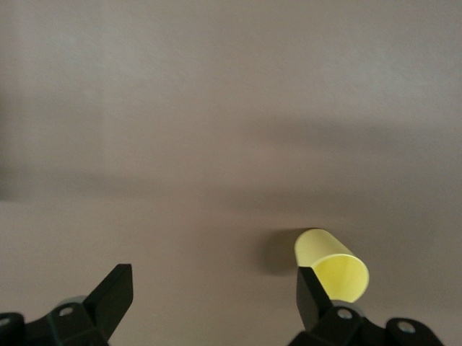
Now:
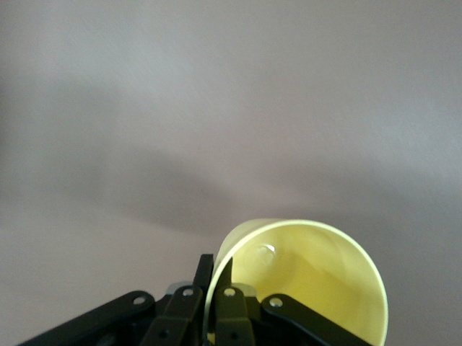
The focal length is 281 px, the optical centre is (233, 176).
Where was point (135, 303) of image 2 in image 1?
on the gripper
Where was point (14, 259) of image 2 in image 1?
[35, 224]
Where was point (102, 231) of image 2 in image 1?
[107, 182]
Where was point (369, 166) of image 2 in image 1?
[316, 80]
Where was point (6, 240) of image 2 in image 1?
[23, 209]
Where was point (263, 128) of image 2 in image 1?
[225, 64]
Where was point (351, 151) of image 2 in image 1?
[299, 70]
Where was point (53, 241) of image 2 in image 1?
[66, 201]
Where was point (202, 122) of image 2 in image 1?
[173, 69]
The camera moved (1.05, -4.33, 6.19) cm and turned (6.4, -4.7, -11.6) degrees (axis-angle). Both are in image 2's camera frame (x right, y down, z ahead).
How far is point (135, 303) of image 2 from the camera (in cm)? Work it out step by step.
In image 1: it moves with the camera, so can't triangulate
Depth ≈ 10.8 cm
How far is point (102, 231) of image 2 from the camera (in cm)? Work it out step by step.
In image 1: (107, 182)
Lens distortion: small
Without the rotation = (107, 182) rotated by (-6.4, 4.7, 11.6) degrees = (131, 190)
Shift in y = 190 − 231 = -41 px
Pixels from centre = 190 − 176 = 14 px
Depth = (focal length × move down − pixels from centre × move ahead) / shift = (281 × (-4.33) − 14 × 6.19) / (-41) = (-1216.73 − 86.66) / (-41) = -1303.39 / (-41) = 31.8 cm
